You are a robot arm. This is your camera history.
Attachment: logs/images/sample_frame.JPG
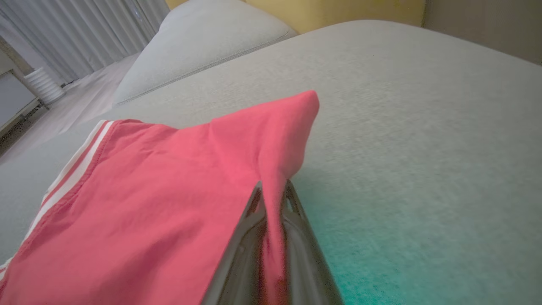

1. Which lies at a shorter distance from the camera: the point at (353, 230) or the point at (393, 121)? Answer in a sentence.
In this photo, of the point at (353, 230) and the point at (393, 121), the one closer to the camera is the point at (353, 230).
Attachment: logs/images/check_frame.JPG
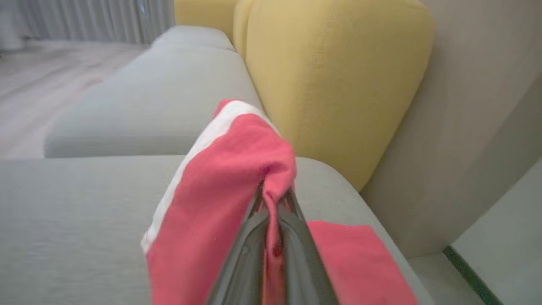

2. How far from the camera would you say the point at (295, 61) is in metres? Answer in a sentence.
The range from the camera to the point at (295, 61) is 0.496 meters.
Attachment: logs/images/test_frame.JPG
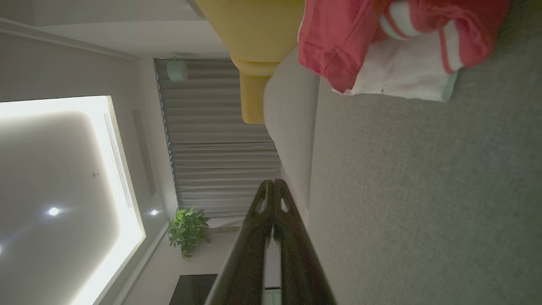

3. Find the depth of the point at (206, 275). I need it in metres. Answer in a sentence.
Along the camera's viewing axis, the point at (206, 275) is 2.868 meters out.
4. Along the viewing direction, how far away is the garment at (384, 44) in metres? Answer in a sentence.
Seen from the camera, the garment at (384, 44) lies at a depth of 0.155 meters.
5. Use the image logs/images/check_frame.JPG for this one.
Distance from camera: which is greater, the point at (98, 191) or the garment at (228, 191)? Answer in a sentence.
Between the garment at (228, 191) and the point at (98, 191), the one that lies farther from the camera is the point at (98, 191).
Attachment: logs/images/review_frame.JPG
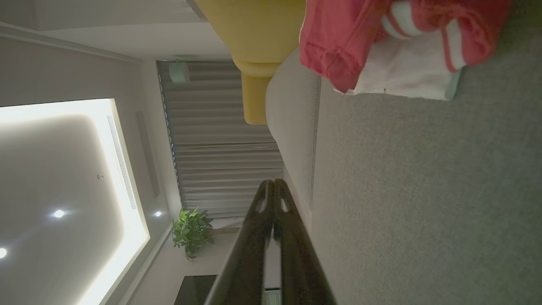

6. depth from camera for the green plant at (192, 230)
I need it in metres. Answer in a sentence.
The green plant at (192, 230) is at a depth of 3.318 meters.
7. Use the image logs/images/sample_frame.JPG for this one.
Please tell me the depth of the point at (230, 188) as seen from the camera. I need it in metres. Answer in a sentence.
The estimated depth of the point at (230, 188) from the camera is 0.123 meters.
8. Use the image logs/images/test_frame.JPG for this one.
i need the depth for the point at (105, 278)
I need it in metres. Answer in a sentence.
In camera coordinates, the point at (105, 278) has a depth of 2.592 meters.
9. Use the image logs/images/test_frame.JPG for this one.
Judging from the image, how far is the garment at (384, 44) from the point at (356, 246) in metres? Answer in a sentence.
The garment at (384, 44) and the point at (356, 246) are 0.191 meters apart.
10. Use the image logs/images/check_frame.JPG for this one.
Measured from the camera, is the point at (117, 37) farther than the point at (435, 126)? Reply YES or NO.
YES
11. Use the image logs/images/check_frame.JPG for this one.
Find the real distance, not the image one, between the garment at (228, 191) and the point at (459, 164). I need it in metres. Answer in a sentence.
The distance separating the garment at (228, 191) and the point at (459, 164) is roughly 0.541 meters.
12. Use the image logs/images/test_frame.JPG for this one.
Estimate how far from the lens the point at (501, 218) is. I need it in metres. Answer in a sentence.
Relative to the camera, the point at (501, 218) sits at a depth of 0.095 meters.
